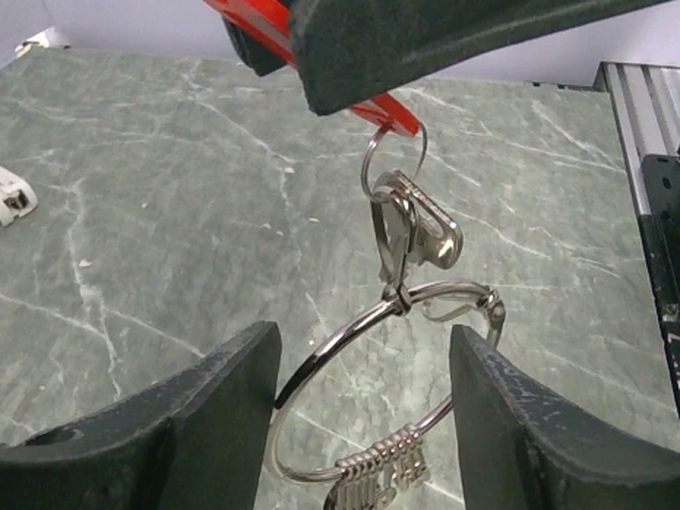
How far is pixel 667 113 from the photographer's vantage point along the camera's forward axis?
0.59 m

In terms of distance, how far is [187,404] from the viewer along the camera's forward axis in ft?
0.30

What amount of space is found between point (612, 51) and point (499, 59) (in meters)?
0.13

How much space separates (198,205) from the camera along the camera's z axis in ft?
1.71

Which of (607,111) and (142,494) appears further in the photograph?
(607,111)

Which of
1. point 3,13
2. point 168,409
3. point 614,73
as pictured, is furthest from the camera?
point 3,13

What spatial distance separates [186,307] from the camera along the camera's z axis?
0.44 m

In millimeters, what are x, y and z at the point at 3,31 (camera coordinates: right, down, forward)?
(-407, -271, 732)

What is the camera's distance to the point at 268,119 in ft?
2.01

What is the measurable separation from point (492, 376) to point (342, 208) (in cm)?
41.3

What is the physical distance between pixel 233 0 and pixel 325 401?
1.054 feet

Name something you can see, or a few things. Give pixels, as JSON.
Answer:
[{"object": "thin silver keyring", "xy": [313, 357]}]

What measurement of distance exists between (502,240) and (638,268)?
11.0cm

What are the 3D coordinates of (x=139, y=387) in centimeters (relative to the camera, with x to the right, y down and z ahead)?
(-13.4, 8.9, 39.1)

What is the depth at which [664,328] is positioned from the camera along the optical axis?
0.40m

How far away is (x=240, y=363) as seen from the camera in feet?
0.37

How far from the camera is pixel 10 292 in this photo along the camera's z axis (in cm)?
45.9

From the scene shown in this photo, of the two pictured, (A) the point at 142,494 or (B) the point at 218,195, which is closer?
(A) the point at 142,494
